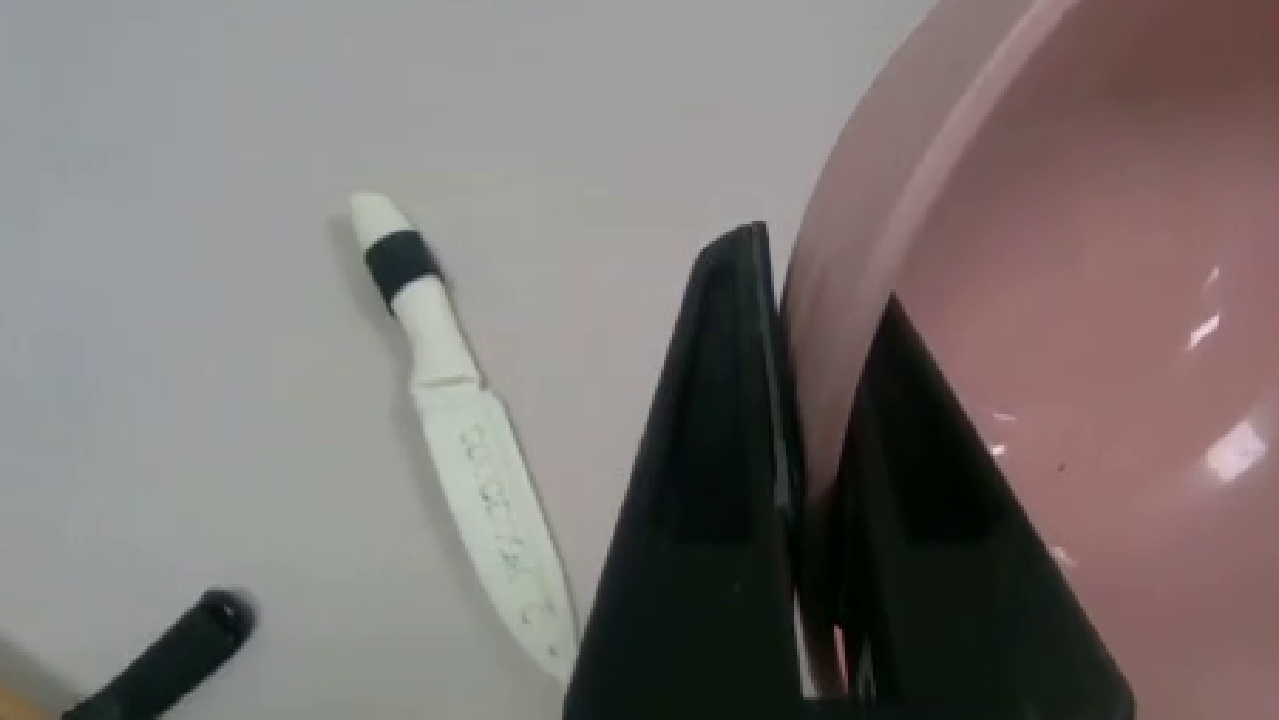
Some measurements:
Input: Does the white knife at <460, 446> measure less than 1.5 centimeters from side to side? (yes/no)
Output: no
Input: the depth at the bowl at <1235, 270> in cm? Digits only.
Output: 14.7
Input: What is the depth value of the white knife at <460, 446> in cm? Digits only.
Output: 29.2
